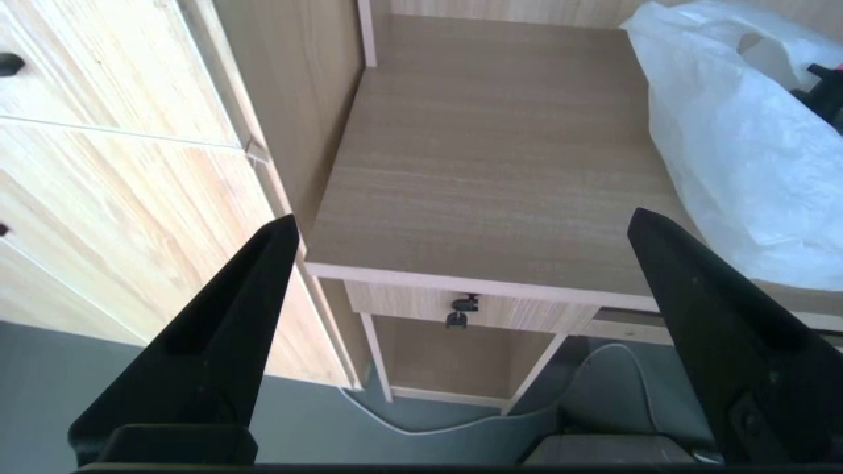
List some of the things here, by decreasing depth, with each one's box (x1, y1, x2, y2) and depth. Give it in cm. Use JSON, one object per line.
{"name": "light wooden cabinet", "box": [307, 0, 695, 413], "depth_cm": 51.5}
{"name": "light wooden cabinet", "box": [0, 0, 370, 388], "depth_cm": 38.2}
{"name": "white plastic bag", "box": [622, 1, 843, 291], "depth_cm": 36.1}

